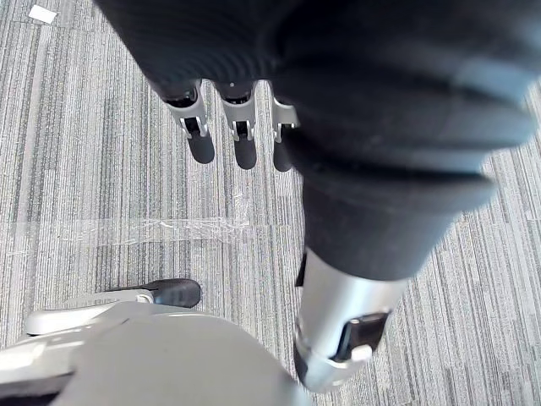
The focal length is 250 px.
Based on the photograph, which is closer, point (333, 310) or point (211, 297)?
point (333, 310)

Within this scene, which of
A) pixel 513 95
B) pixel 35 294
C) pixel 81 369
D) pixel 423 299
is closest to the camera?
pixel 513 95

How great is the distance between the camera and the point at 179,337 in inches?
5.42

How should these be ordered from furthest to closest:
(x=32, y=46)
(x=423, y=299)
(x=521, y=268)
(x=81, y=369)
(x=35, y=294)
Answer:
(x=521, y=268) → (x=423, y=299) → (x=32, y=46) → (x=35, y=294) → (x=81, y=369)

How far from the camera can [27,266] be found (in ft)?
1.567

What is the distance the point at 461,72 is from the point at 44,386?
0.185 m

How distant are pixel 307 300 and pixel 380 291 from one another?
0.021 meters

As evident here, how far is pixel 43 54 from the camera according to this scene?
21.53 inches

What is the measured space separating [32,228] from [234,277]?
398 mm

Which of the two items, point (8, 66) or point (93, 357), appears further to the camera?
point (8, 66)

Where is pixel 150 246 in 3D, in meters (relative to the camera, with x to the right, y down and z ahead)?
(-0.267, 0.078, 0.543)

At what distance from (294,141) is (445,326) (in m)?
0.911

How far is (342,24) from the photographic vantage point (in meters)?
0.041

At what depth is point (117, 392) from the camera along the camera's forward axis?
9.6cm

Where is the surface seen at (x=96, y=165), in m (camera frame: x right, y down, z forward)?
(-0.379, -0.092, 0.542)

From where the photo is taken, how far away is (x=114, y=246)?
525 mm

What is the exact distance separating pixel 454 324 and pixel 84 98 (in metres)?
1.119

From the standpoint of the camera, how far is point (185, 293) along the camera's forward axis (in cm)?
51.2

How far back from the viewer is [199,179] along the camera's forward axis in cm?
59.7

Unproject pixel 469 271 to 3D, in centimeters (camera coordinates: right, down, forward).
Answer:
(61.5, 19.8, 83.2)

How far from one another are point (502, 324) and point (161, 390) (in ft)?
3.649

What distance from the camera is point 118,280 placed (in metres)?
0.516
